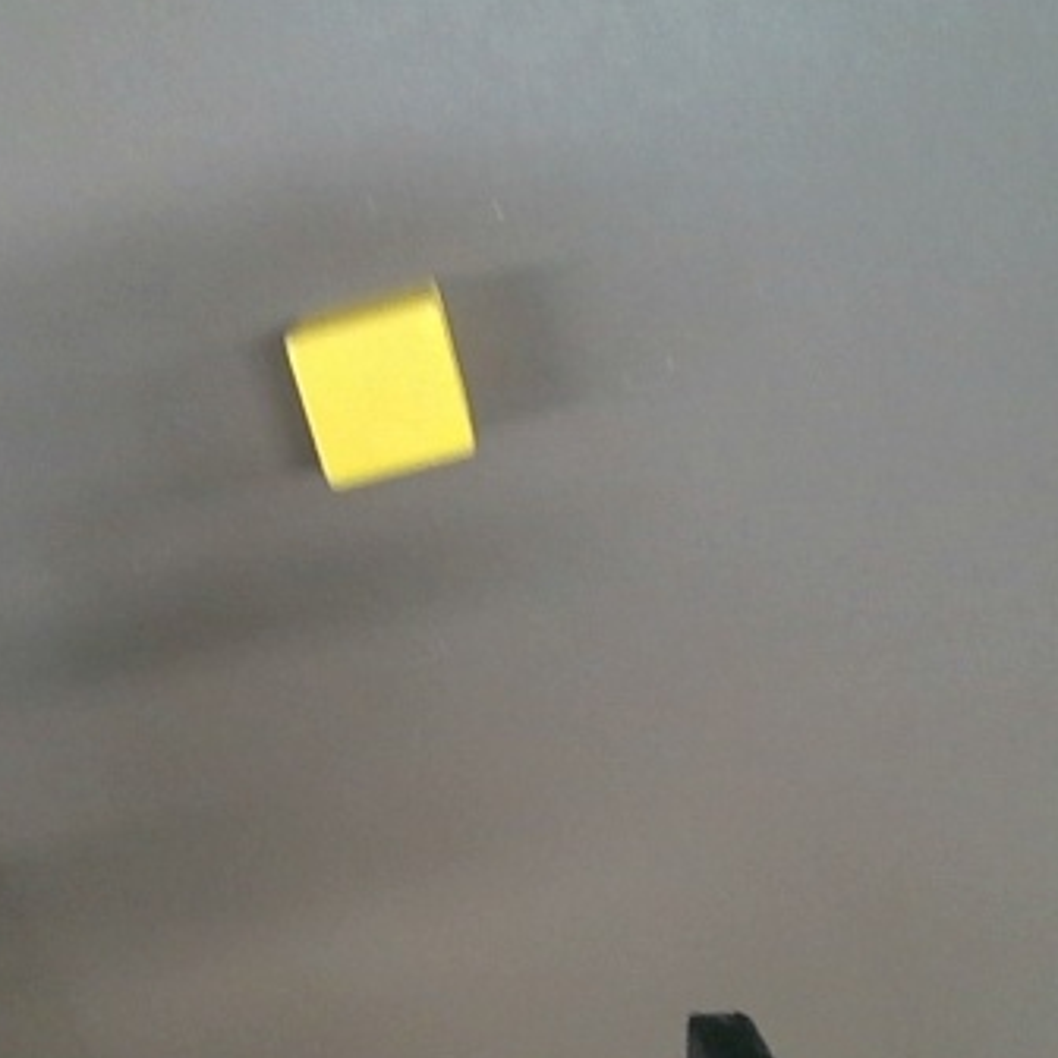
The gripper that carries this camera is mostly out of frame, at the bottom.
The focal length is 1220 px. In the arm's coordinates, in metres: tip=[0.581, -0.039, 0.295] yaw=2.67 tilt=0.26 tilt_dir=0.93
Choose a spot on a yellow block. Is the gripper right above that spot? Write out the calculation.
Yellow block: pixel (382, 392)
Where the gripper would land: (407, 457)
Offset right in the picture ≈ -0.006 m
Offset up in the picture ≈ 0.034 m
Picture right, in the arm's axes = (cos(yaw), sin(yaw)) = (cos(2.67), sin(2.67)) = (-0.891, 0.454)
Picture up, in the arm's axes = (-sin(yaw), cos(yaw)) = (-0.454, -0.891)
Move = offset right × picture right + offset up × picture up = -0.006 × (-0.891, 0.454) + 0.034 × (-0.454, -0.891) = (-0.010, -0.033) m
Target = tip + move = (0.581, -0.039) + (-0.010, -0.033) = (0.571, -0.072) m
Distance to move = √((-0.010)² + (-0.033)²) = 0.034 m
Lined up (within 0.02 m)? 0.034 ≥ 0.02, so no
